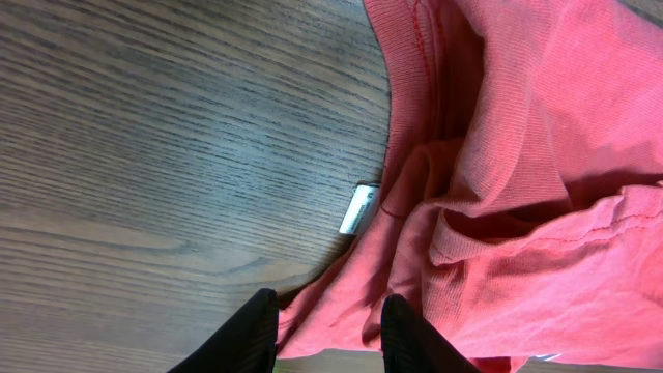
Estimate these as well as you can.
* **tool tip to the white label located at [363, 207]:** 7.2 cm.
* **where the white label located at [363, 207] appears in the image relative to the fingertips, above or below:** Above.
